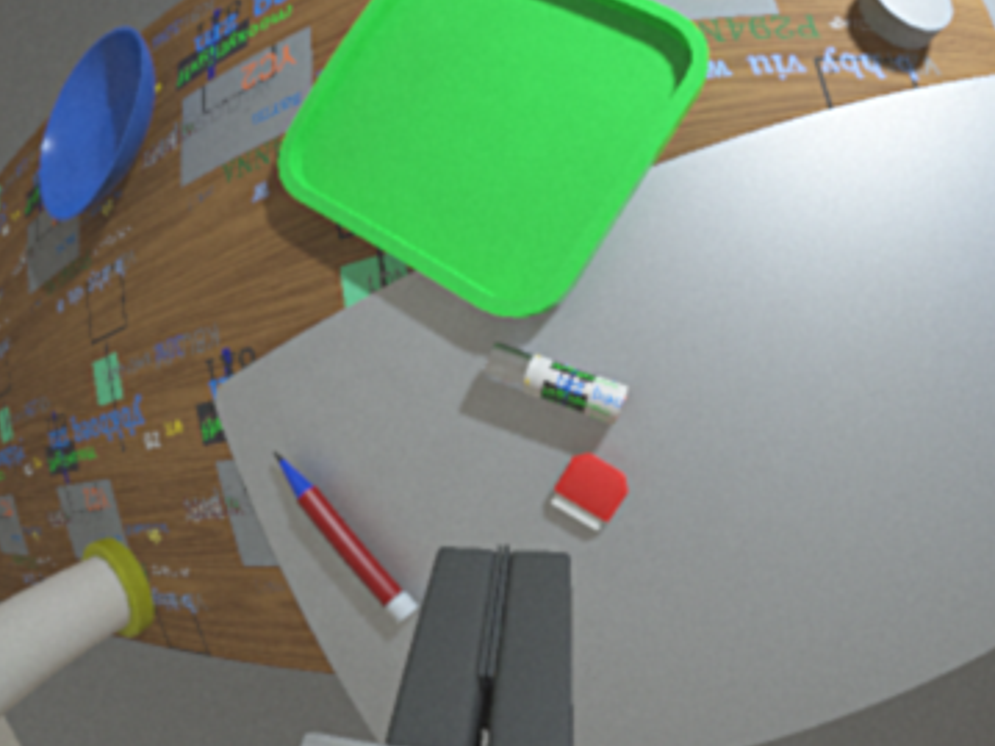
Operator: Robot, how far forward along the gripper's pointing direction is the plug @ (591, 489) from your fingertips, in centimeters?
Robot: 12cm.
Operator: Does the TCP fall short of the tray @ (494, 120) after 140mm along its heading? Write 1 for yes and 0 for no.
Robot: 1
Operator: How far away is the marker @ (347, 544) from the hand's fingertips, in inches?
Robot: 8in.
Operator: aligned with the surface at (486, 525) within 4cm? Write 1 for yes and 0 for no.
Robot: 0
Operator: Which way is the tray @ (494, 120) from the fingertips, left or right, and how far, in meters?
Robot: Left 0.02m.
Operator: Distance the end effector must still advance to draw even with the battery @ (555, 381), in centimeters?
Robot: 13cm.
